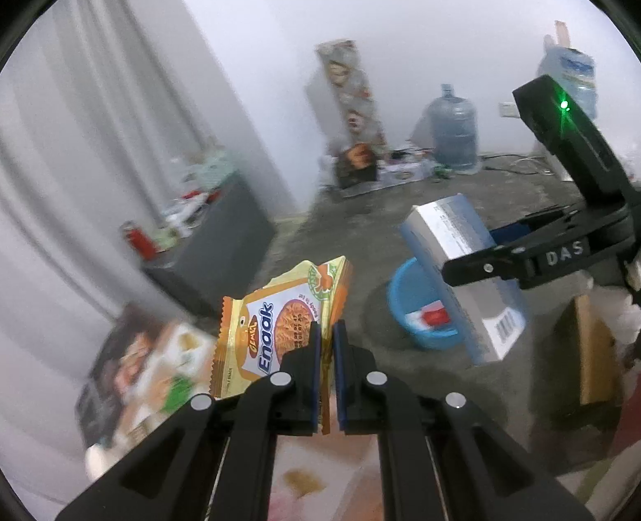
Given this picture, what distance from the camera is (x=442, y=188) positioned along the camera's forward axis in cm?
114.8

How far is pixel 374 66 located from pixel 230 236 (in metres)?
1.146

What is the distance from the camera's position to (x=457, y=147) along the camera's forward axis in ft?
3.635

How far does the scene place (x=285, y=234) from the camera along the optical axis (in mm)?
1339

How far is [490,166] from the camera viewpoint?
114.0 centimetres

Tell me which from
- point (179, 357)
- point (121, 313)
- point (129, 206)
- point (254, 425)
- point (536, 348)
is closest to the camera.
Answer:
point (254, 425)

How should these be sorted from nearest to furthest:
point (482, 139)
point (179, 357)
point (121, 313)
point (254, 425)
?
point (254, 425) < point (179, 357) < point (121, 313) < point (482, 139)

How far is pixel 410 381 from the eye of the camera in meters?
0.604

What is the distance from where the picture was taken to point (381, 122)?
1297 millimetres

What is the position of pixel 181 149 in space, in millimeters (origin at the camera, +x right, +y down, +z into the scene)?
(-702, -567, 1060)

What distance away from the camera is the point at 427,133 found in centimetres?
125.6

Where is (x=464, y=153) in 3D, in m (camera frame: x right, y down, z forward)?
(0.768, -0.580, 1.118)

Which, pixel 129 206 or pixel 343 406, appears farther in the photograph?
pixel 129 206

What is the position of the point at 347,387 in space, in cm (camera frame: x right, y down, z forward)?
(0.9, 4.3, 7.8)

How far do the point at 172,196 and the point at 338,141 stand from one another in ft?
3.431

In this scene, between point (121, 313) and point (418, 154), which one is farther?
point (418, 154)

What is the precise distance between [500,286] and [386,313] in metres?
0.666

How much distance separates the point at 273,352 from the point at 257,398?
0.243 ft

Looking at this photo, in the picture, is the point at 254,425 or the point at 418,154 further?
the point at 418,154

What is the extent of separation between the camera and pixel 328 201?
1.399 m

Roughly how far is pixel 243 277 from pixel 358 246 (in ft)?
1.738

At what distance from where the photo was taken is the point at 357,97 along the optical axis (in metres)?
1.099

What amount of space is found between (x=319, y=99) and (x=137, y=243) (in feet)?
4.122
